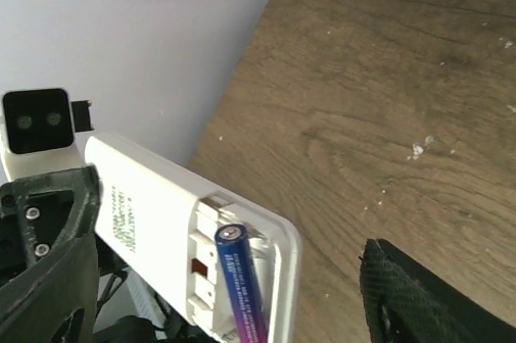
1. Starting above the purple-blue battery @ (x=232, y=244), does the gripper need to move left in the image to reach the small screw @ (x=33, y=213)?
yes
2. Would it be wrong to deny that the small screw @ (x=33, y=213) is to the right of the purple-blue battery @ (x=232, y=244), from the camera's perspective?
no
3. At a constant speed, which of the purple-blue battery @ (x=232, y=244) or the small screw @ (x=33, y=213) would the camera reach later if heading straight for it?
the small screw
